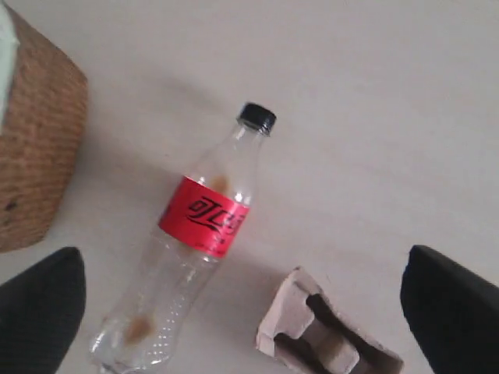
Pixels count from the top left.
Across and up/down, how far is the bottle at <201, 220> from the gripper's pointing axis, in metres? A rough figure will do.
0.03 to the left, then 0.06 down
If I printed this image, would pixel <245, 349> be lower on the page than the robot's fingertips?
yes
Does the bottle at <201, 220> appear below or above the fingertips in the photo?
above
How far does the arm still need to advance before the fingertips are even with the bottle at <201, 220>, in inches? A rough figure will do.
6
